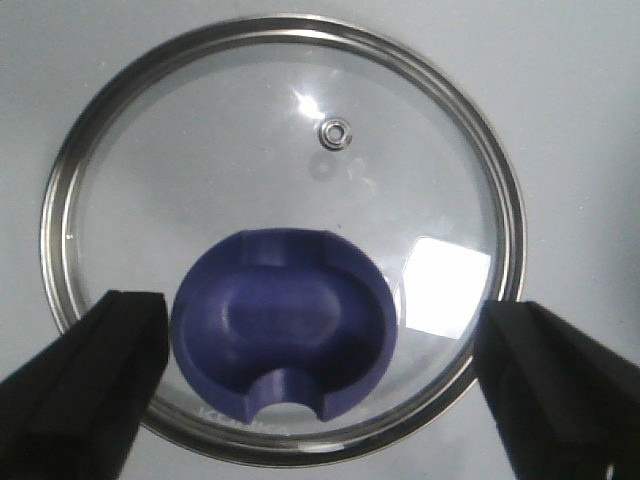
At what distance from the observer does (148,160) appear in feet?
0.577

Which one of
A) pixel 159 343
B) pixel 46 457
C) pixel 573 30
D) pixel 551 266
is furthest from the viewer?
pixel 551 266

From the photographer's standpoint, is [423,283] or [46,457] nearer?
[46,457]

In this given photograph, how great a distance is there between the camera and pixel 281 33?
16.6cm

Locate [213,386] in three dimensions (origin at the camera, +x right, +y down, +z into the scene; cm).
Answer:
(-3.0, 4.6, 13.6)

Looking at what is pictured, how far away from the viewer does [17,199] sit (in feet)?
0.581

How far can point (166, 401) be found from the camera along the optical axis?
0.653 ft

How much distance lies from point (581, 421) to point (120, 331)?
0.076 meters

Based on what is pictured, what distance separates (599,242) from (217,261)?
0.149 m

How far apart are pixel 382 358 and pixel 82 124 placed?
12.6 cm

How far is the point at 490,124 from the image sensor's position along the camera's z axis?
0.171m

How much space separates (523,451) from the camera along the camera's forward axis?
0.080 metres

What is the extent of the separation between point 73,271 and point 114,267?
0.046ft

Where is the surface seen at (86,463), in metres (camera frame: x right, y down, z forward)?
(-0.032, 0.034, 0.068)

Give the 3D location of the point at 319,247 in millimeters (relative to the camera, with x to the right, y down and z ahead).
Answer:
(0, 8, 131)

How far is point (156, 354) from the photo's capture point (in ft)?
0.311

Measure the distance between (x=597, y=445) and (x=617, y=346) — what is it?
0.527 feet

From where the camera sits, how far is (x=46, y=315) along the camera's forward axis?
188 mm

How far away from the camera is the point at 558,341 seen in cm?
8.6

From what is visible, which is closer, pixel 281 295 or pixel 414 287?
pixel 281 295

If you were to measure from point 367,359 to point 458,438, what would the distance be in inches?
4.10

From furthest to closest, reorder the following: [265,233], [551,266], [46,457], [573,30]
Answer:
[551,266] → [573,30] → [265,233] → [46,457]

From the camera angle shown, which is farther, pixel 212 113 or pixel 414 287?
pixel 414 287
